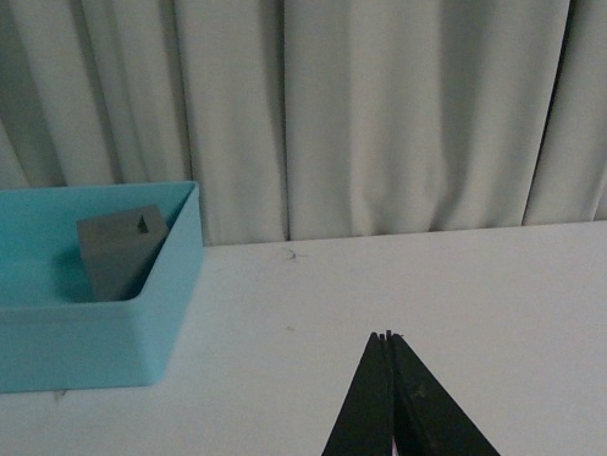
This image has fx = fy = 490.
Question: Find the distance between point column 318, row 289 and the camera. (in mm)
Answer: 566 mm

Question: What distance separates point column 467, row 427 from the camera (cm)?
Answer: 7.0 cm

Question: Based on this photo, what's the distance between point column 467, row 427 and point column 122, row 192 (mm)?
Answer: 576 mm

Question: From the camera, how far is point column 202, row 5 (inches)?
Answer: 19.8 in

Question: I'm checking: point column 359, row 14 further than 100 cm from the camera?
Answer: nope

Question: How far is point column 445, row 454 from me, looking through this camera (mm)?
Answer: 66 mm

